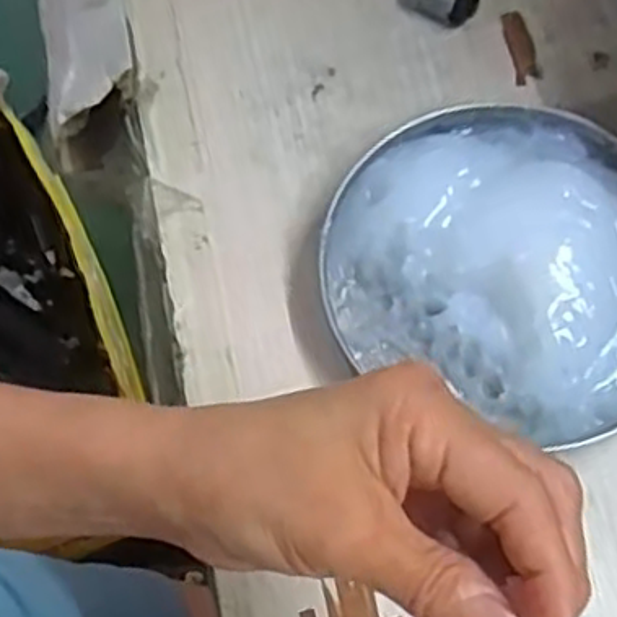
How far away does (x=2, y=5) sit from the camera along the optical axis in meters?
1.281

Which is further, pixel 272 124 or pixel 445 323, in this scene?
pixel 272 124

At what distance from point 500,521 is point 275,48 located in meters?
0.270

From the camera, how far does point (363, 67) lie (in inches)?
17.31

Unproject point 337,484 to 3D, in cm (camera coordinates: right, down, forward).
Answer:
(0.7, 4.3, 23.3)

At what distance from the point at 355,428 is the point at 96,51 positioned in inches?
10.50

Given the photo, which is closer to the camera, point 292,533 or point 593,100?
point 292,533

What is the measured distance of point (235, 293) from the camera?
39.6 centimetres

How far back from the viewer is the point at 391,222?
15.34 inches

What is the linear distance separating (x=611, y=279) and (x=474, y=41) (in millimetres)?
136

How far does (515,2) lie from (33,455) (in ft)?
1.019

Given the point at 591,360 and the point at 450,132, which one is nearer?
the point at 591,360

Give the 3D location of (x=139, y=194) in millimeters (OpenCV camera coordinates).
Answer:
(-73, -49, 419)

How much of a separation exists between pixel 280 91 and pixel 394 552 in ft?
0.830

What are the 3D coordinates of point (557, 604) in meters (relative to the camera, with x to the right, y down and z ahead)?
(0.060, 0.071, 0.229)

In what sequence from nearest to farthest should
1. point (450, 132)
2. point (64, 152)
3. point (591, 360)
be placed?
1. point (591, 360)
2. point (450, 132)
3. point (64, 152)

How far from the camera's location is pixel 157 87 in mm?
428

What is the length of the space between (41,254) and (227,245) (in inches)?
13.98

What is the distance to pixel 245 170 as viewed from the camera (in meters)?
0.417

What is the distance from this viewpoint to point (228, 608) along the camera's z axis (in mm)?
343

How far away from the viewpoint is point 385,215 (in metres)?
0.391

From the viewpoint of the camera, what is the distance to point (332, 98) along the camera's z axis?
0.433 m

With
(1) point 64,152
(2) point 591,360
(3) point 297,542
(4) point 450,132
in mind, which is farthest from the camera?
(1) point 64,152
